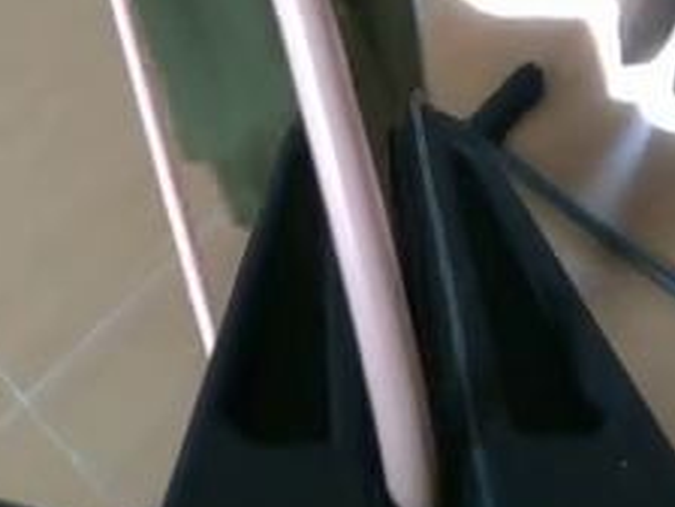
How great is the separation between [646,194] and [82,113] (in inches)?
26.96

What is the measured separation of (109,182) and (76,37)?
217mm

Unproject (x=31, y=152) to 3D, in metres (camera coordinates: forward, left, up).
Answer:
(1.239, 0.390, 0.129)

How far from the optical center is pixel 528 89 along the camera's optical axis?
1113 mm

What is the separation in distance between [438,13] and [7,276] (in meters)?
0.611

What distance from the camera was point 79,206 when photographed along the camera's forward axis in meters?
1.205

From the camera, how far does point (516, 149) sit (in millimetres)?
1106

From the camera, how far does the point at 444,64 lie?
1154mm

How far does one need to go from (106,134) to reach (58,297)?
210 millimetres

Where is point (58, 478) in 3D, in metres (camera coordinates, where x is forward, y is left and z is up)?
(1.102, 0.309, -0.247)

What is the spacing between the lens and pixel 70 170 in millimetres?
1219

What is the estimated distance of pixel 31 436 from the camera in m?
1.124

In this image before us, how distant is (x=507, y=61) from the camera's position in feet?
3.715

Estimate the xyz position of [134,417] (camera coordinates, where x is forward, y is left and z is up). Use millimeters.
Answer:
(1109, 227, -182)

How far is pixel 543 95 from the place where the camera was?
1112mm

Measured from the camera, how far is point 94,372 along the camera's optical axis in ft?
3.728

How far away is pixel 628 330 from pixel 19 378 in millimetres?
681
